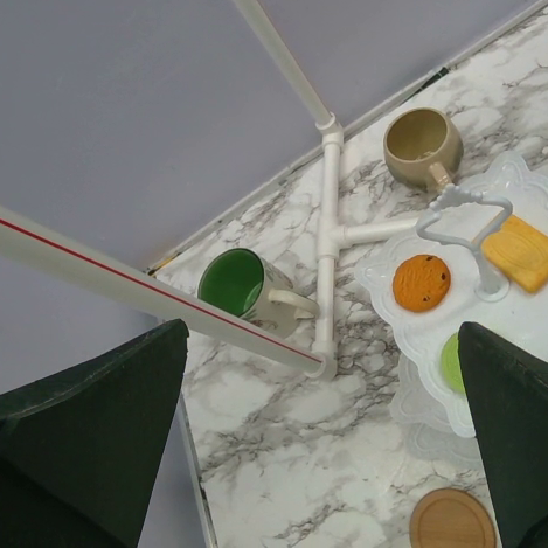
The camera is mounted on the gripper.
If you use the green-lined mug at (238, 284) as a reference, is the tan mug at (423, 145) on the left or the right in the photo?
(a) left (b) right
(b) right
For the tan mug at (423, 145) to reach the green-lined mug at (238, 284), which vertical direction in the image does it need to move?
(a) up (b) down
(b) down
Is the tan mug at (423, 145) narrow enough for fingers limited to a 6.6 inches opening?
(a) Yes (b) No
(a) Yes
